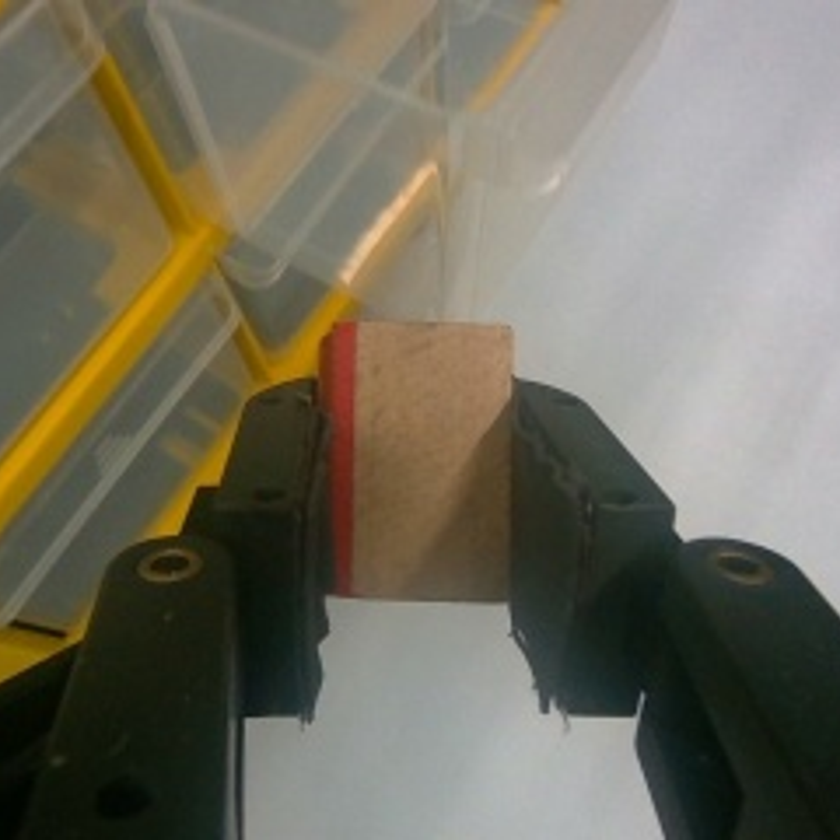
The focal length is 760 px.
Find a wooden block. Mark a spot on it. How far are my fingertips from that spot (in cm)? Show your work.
Where the fingertips would meet: at (408, 464), depth ≈ 11.2 cm
Wooden block: at (418, 376), depth ≈ 8.9 cm
Forward = object depth − fingertip depth = 8.9 − 11.2 = -2.3 cm
Right of the fingertips ≈ -0.1 cm
Down from the fingertips ≈ -1.2 cm
Total distance = √(forward² + right² + down²) = √((-2.3)² + (-0.1)² + (-1.2)²) = 2.6 cm
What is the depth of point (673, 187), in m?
0.331
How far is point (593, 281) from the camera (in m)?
0.319
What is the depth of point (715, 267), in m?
0.313
